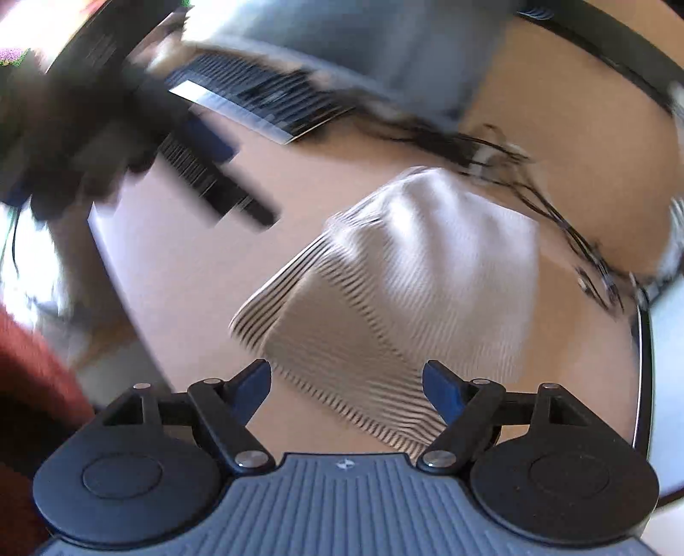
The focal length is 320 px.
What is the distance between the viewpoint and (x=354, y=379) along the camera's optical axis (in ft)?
0.657

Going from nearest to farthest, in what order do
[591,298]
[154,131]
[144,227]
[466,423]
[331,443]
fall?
[466,423] < [154,131] < [331,443] < [144,227] < [591,298]

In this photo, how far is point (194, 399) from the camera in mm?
81

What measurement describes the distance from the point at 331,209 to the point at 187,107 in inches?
7.99

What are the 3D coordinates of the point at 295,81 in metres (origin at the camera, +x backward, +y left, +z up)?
(-0.445, 0.087, 0.352)

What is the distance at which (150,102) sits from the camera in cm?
11.6

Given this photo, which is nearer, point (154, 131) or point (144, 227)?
point (154, 131)

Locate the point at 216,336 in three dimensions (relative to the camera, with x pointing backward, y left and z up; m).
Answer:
(-0.204, 0.088, -0.028)

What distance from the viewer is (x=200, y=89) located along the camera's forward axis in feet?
1.449

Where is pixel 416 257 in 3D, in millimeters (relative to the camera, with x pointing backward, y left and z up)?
(-251, -55, 30)

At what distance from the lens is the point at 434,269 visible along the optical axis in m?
0.249

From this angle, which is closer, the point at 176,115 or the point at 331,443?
the point at 176,115

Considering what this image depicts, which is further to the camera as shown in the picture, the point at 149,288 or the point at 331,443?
the point at 149,288

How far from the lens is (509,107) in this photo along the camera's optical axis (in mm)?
404

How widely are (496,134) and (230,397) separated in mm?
536

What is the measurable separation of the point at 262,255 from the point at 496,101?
17.59 inches

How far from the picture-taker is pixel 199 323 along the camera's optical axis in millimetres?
206

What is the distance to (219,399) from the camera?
84mm

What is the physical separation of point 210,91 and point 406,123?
1.126 feet

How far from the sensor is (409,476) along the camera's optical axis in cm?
5.2

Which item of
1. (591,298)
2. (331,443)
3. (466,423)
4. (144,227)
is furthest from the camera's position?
(591,298)

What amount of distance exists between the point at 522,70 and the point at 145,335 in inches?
22.86

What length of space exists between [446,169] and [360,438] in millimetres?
422
